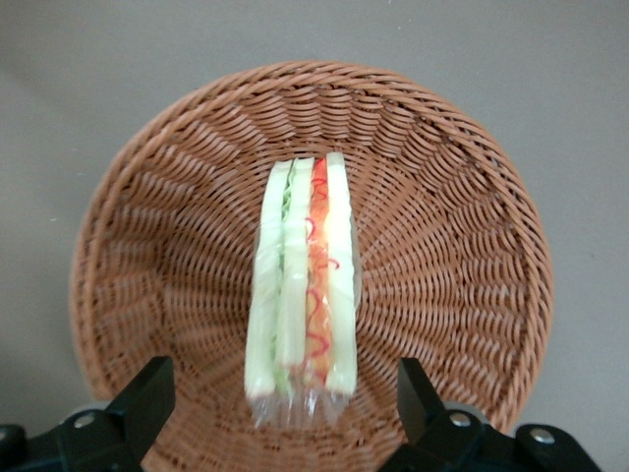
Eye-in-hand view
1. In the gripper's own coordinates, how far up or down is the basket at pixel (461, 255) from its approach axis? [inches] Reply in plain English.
In the gripper frame, the vertical correction needed to align with the basket at pixel (461, 255) is 1 in up.
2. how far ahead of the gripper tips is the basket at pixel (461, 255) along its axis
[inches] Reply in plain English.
The approach-axis offset between the TCP and the basket at pixel (461, 255) is 4 in.
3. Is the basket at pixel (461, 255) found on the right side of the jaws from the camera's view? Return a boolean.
True
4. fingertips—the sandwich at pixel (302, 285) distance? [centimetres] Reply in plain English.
The sandwich at pixel (302, 285) lies roughly 3 cm from the fingertips.
